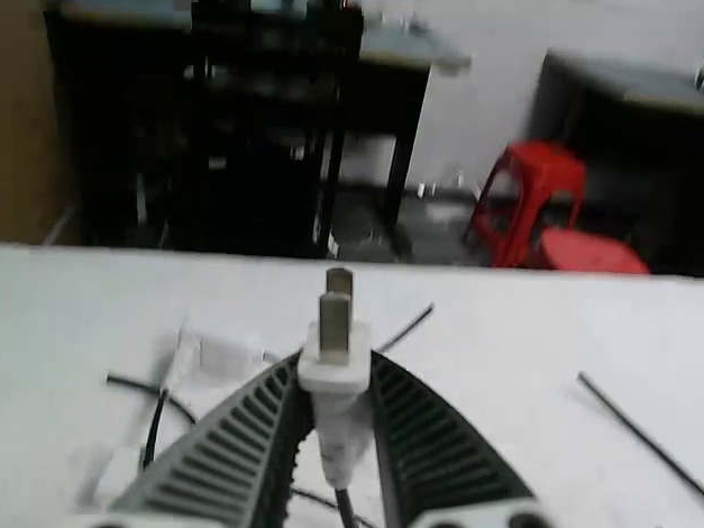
Tell me the distance from the camera to the white two-prong plug at <331, 351>. A rough figure will do. about 11 cm
distance from camera to the surface at <542, 132>? A rough figure will do. about 209 cm
Checking: how far is the surface at <676, 313> from my camera right now? A rough figure will do. about 47 cm
Give the depth of the surface at <674, 488> relative to the camera. A rough figure will do. about 32 cm
